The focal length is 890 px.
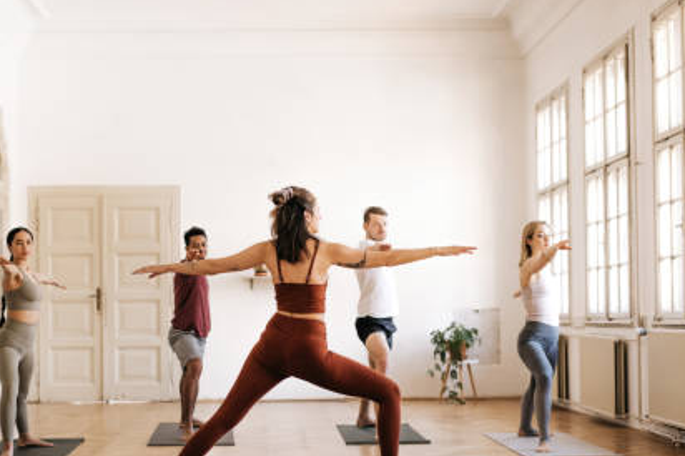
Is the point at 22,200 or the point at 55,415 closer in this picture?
the point at 55,415

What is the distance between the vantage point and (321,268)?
4.19 m

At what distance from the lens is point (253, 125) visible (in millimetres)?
10241

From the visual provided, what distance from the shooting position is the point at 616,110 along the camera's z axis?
7977 millimetres

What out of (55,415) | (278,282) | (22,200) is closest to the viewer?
(278,282)

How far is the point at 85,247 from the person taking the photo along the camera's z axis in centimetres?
991

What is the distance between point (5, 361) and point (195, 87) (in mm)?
5397

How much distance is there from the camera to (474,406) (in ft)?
30.2

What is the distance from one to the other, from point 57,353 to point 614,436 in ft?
20.0

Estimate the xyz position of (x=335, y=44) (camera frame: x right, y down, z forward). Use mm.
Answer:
(-93, -2127, 10400)

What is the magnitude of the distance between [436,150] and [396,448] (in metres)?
6.46

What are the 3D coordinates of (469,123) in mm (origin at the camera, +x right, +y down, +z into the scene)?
(1469, -1202, 10482)

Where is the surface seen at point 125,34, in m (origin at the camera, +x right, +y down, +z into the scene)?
(-2.51, -2.24, 10.20)

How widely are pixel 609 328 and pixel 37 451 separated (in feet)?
16.0

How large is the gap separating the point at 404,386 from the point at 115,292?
3.45 metres

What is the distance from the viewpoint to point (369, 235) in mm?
6536

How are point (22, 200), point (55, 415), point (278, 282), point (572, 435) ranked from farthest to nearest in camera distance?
point (22, 200) → point (55, 415) → point (572, 435) → point (278, 282)

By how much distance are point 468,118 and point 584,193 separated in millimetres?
2245

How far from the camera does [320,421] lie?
7.83 meters

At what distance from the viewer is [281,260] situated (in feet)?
13.7

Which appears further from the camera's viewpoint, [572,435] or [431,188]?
[431,188]

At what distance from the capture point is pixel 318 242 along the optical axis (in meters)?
4.24

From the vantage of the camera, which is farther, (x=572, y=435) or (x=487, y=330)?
(x=487, y=330)
